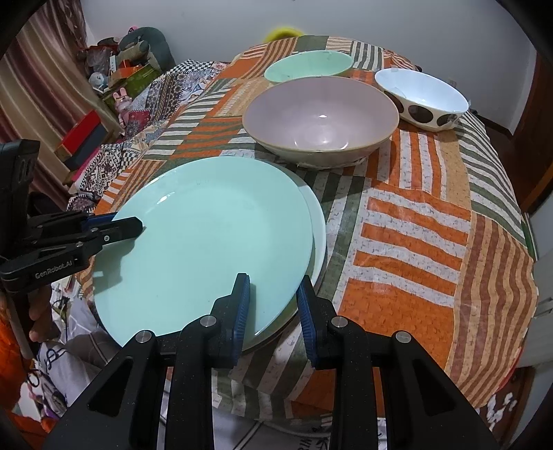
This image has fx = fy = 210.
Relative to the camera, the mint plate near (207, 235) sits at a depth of sixteen centimetres.
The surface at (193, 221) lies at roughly seventeen centimetres from the camera.
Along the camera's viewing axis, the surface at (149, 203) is nineteen centimetres out.
